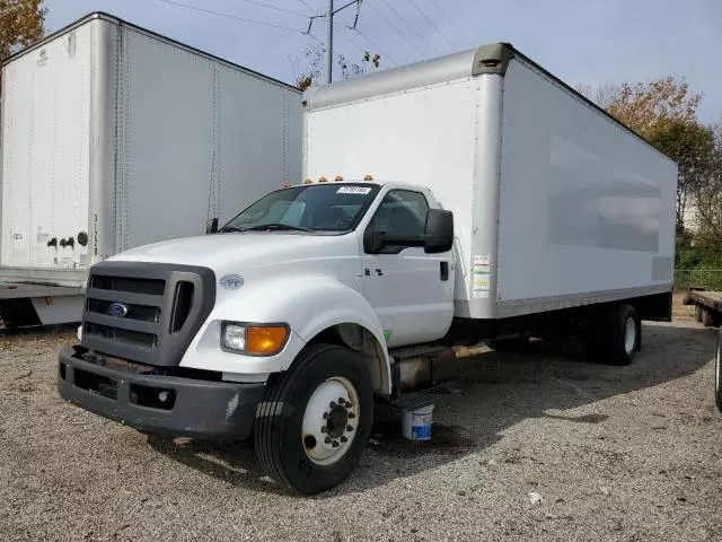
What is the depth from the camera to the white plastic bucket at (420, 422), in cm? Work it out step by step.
Edge pixels: (423, 406), (423, 441)
Real size across the line of sight ≈ 28.4 cm
Size in the image = 441 − 406 = 35 px
Focal length ≈ 600 px
Depth = focal length × real size / size in the image = 600 × 28.4 / 35 = 486.9 cm
